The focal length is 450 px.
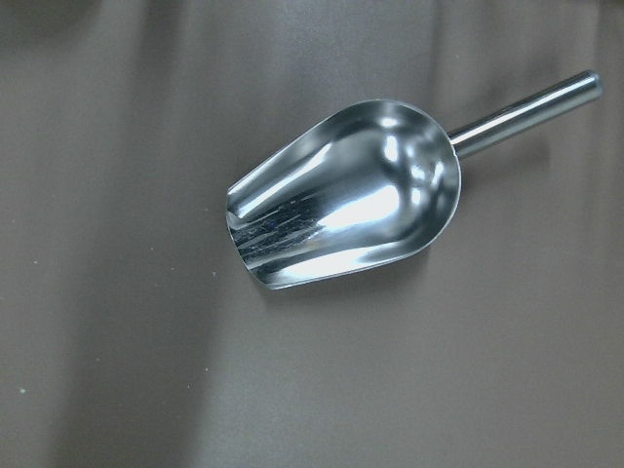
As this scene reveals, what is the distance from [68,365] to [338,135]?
229mm

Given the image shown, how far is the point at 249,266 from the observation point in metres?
0.29

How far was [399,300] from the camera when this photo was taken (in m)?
0.31

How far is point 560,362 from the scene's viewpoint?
31.3 centimetres

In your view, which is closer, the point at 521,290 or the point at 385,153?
the point at 385,153

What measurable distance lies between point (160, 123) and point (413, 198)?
0.17 m

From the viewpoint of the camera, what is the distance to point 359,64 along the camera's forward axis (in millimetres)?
311

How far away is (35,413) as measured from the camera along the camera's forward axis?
11.40 inches

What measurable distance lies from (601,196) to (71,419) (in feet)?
1.28

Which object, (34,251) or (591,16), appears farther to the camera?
(591,16)

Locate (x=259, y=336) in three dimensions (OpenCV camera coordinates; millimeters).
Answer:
(-36, 69, 300)

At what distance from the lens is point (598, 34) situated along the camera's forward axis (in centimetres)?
32.3

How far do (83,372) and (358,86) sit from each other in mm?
264

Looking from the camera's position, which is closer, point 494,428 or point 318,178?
point 318,178

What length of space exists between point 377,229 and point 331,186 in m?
0.04

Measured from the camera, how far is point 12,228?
0.29 metres

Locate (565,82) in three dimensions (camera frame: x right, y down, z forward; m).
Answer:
(0.150, -0.090, 0.268)

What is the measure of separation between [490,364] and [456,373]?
2.5 cm

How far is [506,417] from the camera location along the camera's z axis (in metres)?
0.31

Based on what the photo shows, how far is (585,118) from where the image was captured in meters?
0.32

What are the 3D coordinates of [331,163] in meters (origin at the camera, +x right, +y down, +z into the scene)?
(0.012, -0.044, 0.287)
